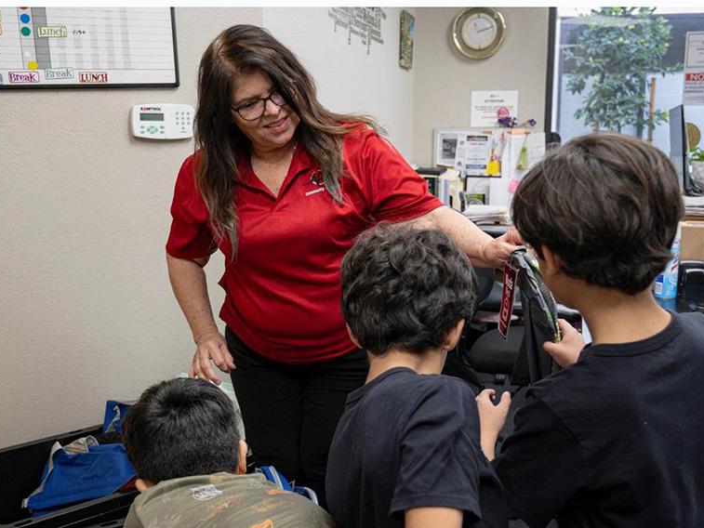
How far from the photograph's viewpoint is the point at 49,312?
215 centimetres

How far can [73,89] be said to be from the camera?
2.11 m

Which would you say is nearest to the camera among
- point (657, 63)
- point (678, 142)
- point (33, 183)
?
point (33, 183)

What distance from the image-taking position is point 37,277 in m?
2.12

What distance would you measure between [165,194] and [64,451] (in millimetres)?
868

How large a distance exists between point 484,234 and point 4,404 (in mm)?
1573

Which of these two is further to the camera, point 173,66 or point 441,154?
point 441,154

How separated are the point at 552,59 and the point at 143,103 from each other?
10.0 ft

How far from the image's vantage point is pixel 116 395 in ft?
7.57

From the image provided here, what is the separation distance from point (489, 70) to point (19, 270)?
3261 millimetres

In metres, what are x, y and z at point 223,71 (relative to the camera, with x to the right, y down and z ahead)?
(-0.28, -0.42, 1.49)

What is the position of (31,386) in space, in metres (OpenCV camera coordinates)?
(-1.00, 0.38, 2.15)

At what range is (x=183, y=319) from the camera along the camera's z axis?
2426mm

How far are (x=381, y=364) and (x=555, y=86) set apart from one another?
3940 millimetres

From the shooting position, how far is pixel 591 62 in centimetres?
449

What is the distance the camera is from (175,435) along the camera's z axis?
125 cm

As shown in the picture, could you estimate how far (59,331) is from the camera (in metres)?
2.18

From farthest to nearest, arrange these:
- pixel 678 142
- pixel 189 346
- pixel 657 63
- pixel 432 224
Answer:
pixel 657 63 > pixel 678 142 > pixel 189 346 > pixel 432 224

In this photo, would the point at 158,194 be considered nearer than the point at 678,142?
Yes

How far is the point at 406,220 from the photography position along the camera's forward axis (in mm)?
1585

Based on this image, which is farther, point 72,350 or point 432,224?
point 72,350

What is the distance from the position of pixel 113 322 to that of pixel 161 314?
0.53 feet

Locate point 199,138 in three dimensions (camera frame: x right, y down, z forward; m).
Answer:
(-0.36, -0.30, 1.62)
